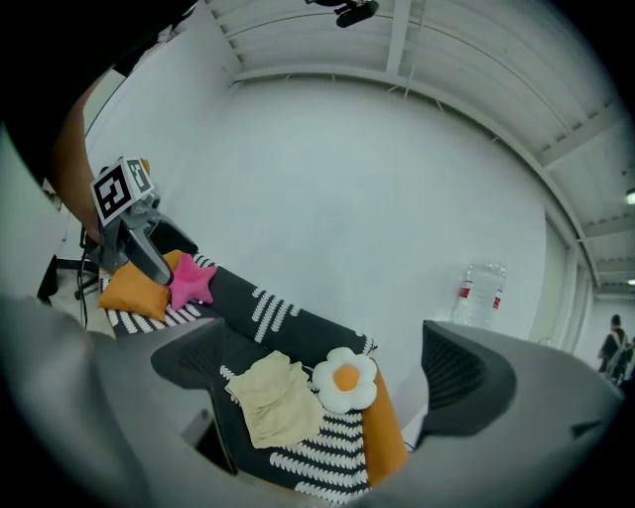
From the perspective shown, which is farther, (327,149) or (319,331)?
(327,149)

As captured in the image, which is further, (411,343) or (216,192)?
(216,192)

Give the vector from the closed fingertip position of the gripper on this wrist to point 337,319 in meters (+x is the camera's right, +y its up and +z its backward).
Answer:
(0.120, -0.360, -0.720)

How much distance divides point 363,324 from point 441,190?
103.3 centimetres

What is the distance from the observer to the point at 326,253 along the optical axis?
0.879 meters

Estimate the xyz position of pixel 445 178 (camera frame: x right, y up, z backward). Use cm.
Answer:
(92.8, 52.4, -82.9)

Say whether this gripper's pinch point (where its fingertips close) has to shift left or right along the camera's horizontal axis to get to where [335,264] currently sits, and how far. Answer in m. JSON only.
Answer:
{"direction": "right", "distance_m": 0.108}

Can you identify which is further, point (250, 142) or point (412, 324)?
point (250, 142)

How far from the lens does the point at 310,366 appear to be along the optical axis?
0.694 metres

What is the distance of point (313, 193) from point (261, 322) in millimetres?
856

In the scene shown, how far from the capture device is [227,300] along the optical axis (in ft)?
2.742

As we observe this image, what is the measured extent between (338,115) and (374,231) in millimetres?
1048

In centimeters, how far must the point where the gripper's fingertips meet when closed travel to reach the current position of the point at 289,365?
74.4

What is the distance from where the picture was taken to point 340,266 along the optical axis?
86.1 centimetres

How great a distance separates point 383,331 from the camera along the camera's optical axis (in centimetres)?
78.4

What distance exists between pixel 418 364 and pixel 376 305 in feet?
1.672

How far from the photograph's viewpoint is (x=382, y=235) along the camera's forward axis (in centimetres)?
85.0

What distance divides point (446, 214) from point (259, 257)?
1280 millimetres

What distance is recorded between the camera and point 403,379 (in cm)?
71.1

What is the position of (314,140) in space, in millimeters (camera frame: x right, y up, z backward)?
(-35, 836, -990)

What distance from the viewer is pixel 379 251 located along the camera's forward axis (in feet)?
2.763

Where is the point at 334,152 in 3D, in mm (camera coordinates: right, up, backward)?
(116, 699, -954)

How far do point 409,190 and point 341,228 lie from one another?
0.530 meters

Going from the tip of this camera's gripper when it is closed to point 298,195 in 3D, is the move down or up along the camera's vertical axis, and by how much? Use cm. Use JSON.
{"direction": "up", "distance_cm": 40.9}

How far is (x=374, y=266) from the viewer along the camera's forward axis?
2.745 ft
